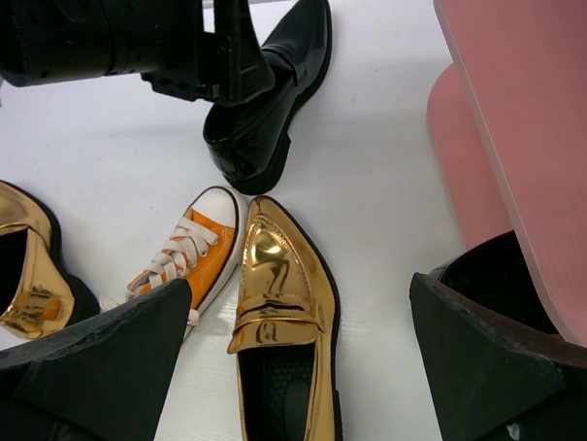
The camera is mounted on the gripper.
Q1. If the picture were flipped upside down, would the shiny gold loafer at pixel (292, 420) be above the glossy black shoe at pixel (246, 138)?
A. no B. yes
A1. B.

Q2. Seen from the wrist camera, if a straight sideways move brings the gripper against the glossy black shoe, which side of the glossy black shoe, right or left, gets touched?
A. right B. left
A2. A.

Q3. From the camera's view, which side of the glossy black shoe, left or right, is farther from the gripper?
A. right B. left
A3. B.

